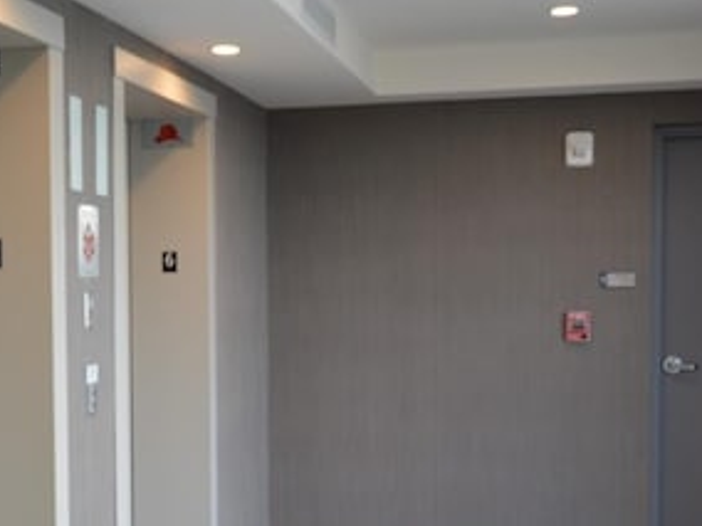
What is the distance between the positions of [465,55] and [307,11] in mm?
1908

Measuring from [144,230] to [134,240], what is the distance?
77 millimetres

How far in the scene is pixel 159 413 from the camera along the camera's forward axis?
6.19 m

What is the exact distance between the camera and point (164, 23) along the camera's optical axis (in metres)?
4.90

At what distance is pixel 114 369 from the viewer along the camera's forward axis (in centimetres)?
482

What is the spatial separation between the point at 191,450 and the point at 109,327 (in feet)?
5.01

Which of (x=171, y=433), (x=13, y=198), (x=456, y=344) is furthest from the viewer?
(x=456, y=344)

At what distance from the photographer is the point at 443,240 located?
7.29m

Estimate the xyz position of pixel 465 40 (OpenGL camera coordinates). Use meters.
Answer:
(0.56, 1.11, -6.77)

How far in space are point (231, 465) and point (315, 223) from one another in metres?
1.57

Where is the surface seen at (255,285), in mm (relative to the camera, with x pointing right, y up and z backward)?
(-521, -121, -7142)

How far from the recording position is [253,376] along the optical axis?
7.10m

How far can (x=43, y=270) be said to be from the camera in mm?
4159

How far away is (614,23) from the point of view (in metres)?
6.44

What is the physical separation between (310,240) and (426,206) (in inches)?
26.5

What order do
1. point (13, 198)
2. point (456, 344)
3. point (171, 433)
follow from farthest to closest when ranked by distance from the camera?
point (456, 344)
point (171, 433)
point (13, 198)

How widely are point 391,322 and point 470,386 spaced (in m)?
0.56

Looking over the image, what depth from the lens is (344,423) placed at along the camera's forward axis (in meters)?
7.35

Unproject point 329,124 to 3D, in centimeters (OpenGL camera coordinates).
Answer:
(-12, 77, -740)

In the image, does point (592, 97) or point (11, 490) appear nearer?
point (11, 490)

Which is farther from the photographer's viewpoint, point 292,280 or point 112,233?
point 292,280

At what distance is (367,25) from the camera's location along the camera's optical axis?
6.26 metres

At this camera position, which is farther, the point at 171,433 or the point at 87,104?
the point at 171,433
